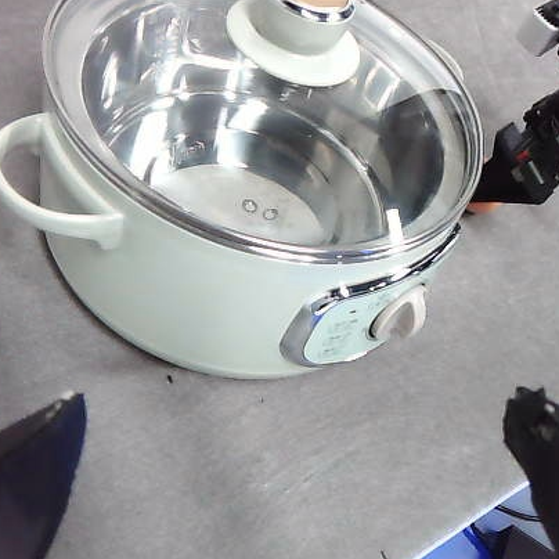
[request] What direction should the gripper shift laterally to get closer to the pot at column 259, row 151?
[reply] left
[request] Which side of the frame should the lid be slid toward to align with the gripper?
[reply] right
